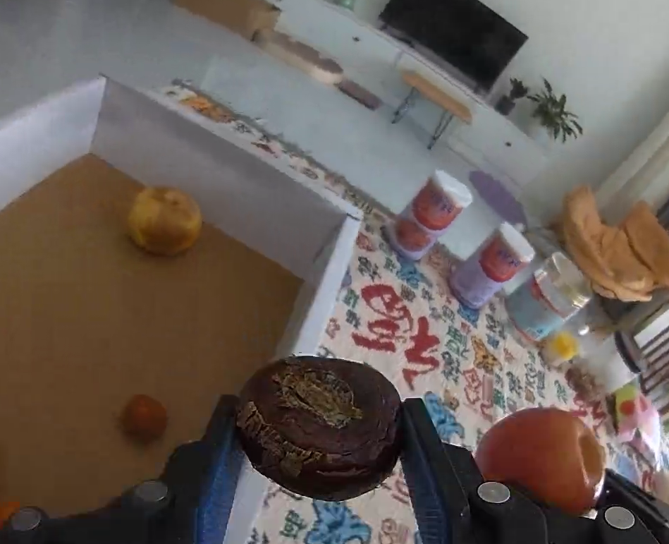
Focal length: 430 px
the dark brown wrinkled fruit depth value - 3.9 inches
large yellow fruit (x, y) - [164, 220]
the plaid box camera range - plaid box not found
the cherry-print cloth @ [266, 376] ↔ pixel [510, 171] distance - not visible
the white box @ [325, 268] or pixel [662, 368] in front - the white box @ [325, 268]
